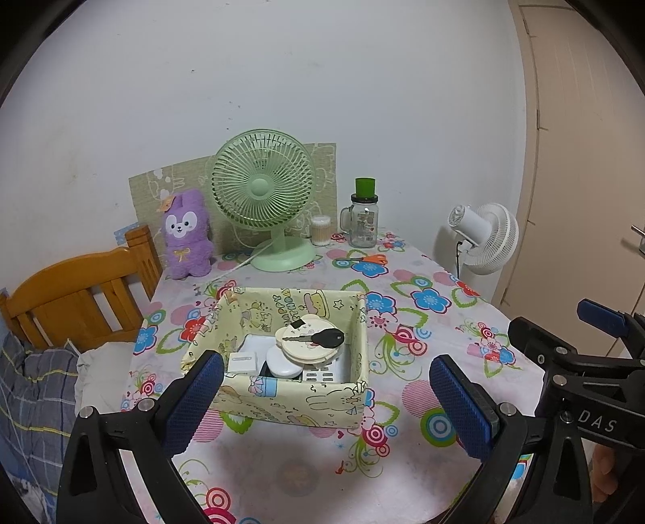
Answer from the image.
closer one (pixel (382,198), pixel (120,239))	Pixel (120,239)
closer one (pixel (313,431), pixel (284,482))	Pixel (284,482)
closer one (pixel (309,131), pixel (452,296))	Pixel (452,296)
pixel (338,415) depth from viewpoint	22.9 centimeters
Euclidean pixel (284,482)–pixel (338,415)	10.1 centimeters
